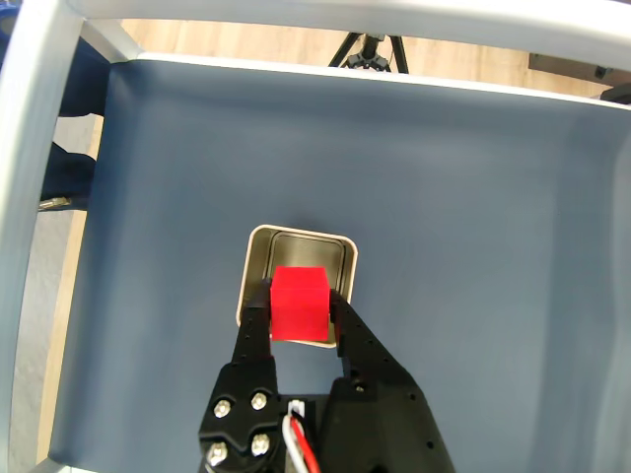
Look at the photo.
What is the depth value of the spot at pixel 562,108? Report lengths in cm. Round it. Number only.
24
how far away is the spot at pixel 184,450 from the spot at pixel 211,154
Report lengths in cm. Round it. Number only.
31
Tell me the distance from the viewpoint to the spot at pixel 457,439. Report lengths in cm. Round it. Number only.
23
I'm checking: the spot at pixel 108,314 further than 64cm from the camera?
no
